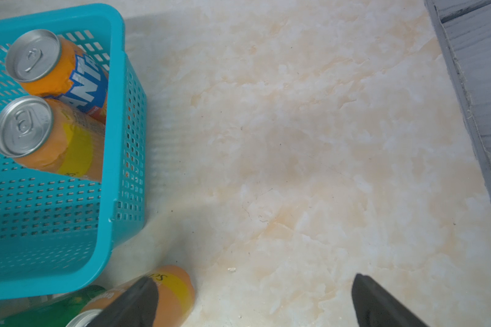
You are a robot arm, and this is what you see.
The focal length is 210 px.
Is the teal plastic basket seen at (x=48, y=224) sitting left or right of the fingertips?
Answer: left
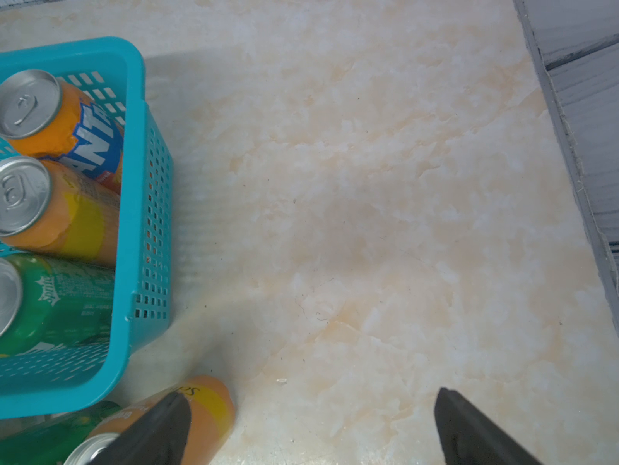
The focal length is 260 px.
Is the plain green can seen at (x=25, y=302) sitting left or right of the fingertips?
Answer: left
